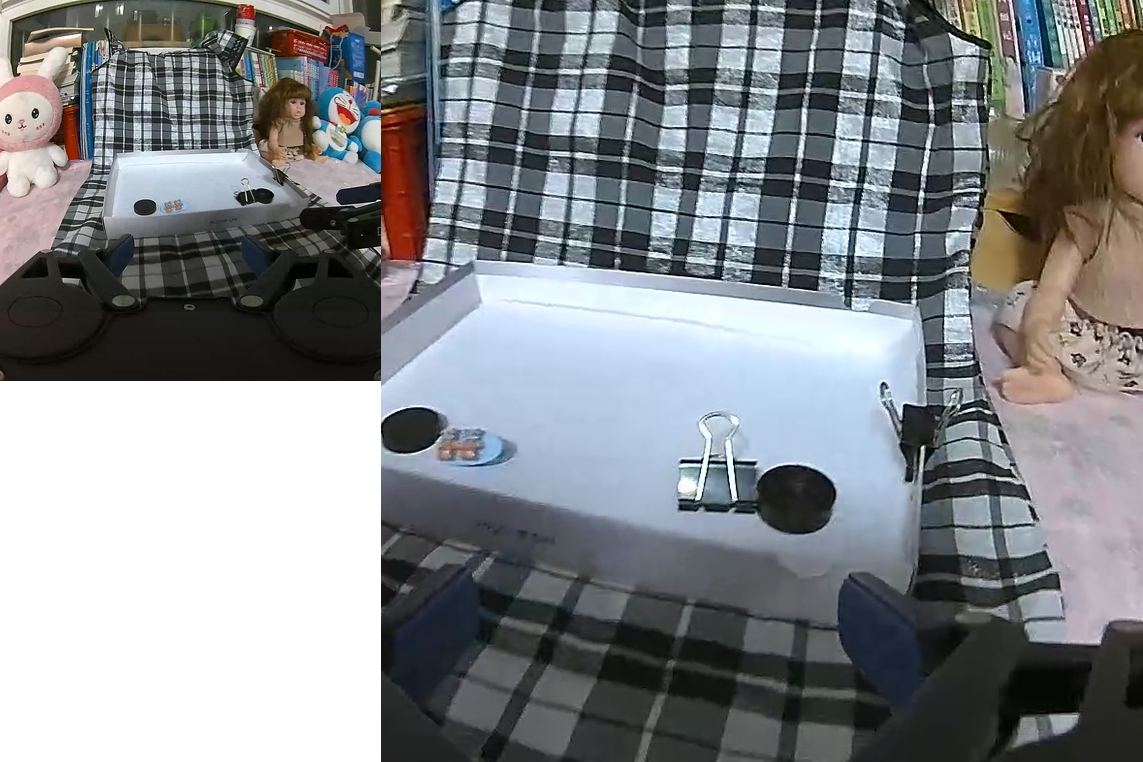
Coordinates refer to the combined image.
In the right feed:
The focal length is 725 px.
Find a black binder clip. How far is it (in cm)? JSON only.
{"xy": [718, 481], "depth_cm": 31.2}
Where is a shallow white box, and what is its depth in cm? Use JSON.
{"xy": [577, 544], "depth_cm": 26.9}
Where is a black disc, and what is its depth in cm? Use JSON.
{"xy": [409, 430], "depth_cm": 36.0}
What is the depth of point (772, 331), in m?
0.44
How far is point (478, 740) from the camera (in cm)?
20.7
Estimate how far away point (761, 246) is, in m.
0.47
